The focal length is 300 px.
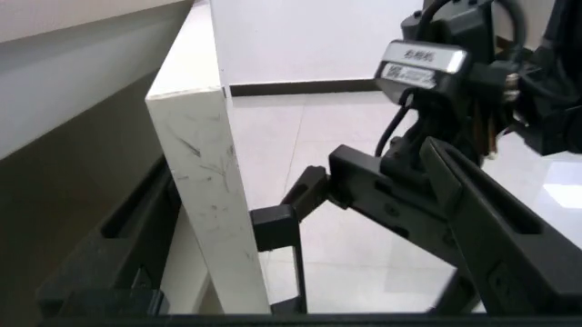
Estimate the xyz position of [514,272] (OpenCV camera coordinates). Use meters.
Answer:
(0.056, 0.026, 0.073)

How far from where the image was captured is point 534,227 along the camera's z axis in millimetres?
79

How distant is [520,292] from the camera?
0.072 metres

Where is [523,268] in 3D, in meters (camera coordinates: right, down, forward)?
(0.056, 0.024, 0.070)

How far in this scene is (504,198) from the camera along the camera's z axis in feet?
0.289

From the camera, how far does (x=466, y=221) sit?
3.67 inches

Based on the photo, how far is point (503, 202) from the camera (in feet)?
0.288

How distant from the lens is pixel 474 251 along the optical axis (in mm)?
90

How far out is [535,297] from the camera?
0.224 feet

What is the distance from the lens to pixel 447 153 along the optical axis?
112 mm

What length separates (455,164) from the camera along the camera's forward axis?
0.103m
